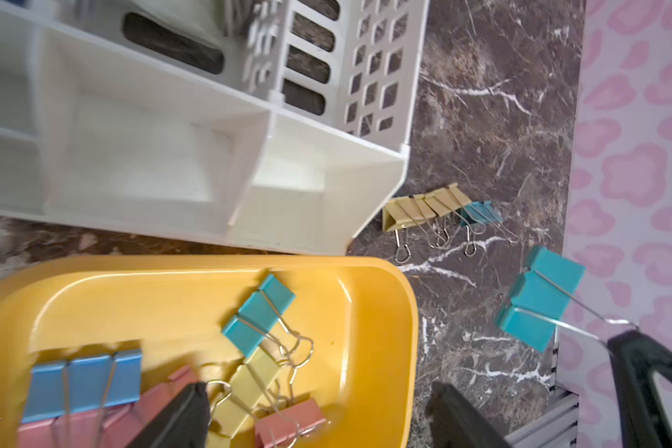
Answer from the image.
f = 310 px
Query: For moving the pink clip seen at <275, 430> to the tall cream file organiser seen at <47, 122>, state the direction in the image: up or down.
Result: up
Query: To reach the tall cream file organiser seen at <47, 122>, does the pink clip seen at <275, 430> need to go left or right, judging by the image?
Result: left
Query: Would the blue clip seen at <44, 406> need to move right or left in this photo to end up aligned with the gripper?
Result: right
